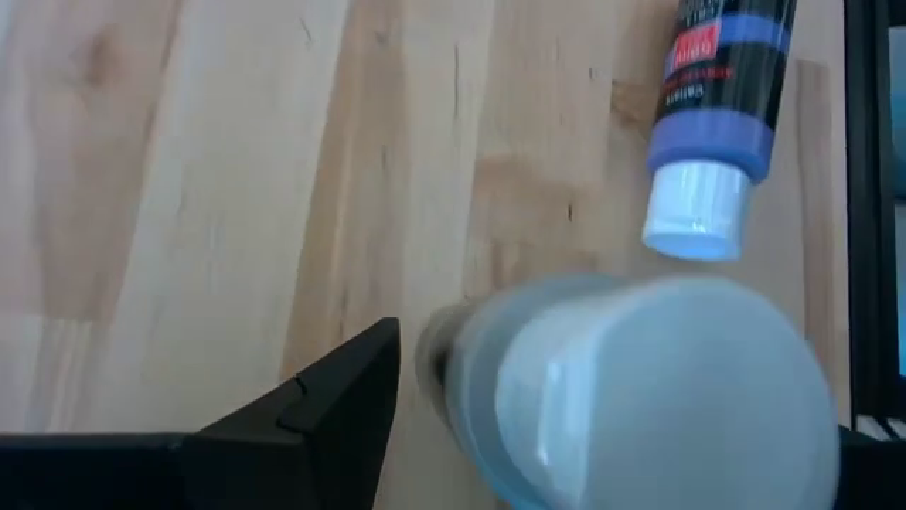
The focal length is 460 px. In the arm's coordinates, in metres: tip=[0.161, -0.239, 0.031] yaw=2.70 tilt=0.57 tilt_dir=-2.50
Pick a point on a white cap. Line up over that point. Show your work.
White cap: at (702, 186)
Going straight down, the gripper lands at: (466, 337)
Error right in the image ≈ 0.057 m
Error up in the image ≈ 0.040 m
Image right, in the arm's axes = (cos(yaw), sin(yaw)) = (cos(2.70), sin(2.70)) = (-0.904, 0.427)
Image up, in the arm's axes = (-sin(yaw), cos(yaw)) = (-0.427, -0.904)
Move = error right × image right + error up × image up = 0.057 × (-0.904, 0.427) + 0.040 × (-0.427, -0.904) = (-0.069, -0.012) m
Goal = tip + move = (0.161, -0.239) + (-0.069, -0.012) = (0.092, -0.251) m
Distance to move = √((-0.069)² + (-0.012)²) = 0.070 m
Lined up to begin with (within 0.02 m)? 0.070 ≥ 0.02, so no
